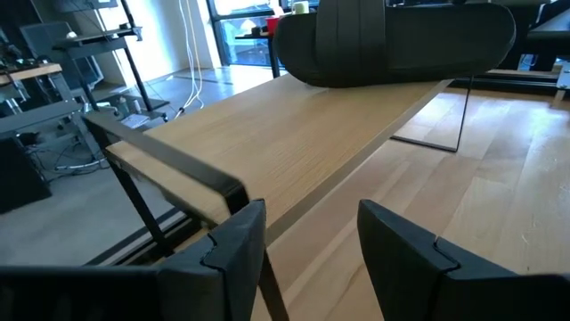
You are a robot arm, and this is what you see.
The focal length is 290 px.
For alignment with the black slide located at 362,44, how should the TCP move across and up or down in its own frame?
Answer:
6.5 cm to the right and 7.0 cm up
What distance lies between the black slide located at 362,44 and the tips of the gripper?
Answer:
around 23.5 cm
